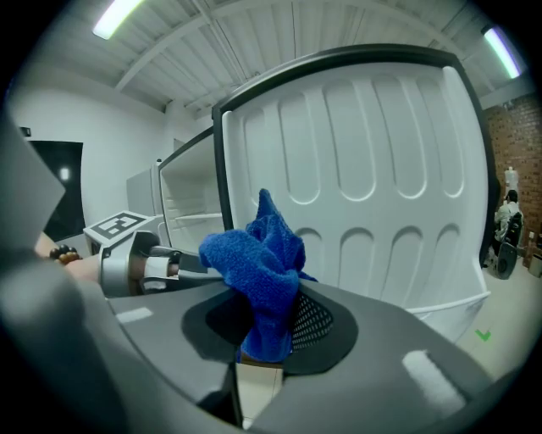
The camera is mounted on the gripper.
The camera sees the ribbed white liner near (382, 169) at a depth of 106 millimeters.
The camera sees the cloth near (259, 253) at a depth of 79 millimeters.
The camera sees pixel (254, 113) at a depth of 159 millimeters.
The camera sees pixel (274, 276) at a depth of 76 millimeters.
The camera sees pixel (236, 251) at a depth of 77 millimeters.
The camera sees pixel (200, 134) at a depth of 266 millimeters.
